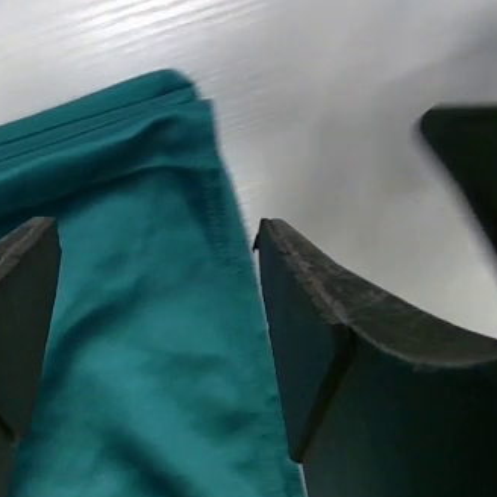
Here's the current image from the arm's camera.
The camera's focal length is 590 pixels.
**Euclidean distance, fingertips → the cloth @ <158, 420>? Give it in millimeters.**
164 millimeters, roughly.

